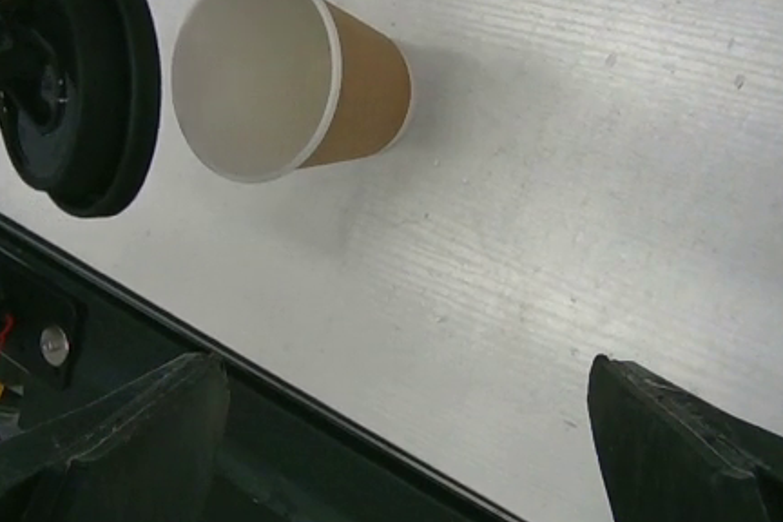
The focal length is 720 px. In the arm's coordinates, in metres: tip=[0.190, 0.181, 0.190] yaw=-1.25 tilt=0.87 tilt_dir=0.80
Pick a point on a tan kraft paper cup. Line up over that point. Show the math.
Tan kraft paper cup: pixel (289, 86)
Where the gripper would land: (606, 237)
Gap right in the picture ≈ -0.138 m
Gap up in the picture ≈ 0.067 m
Picture right, in the arm's axes = (cos(yaw), sin(yaw)) = (cos(-1.25), sin(-1.25)) = (0.315, -0.949)
Picture up, in the arm's axes = (-sin(yaw), cos(yaw)) = (0.949, 0.315)
Move = gap right × picture right + gap up × picture up = -0.138 × (0.315, -0.949) + 0.067 × (0.949, 0.315) = (0.020, 0.152) m
Goal = tip + move = (0.190, 0.181) + (0.020, 0.152) = (0.210, 0.333) m
Length of the move = √(0.020² + 0.152²) = 0.153 m
Lined up to begin with (within 0.02 m)? 0.153 ≥ 0.02, so no
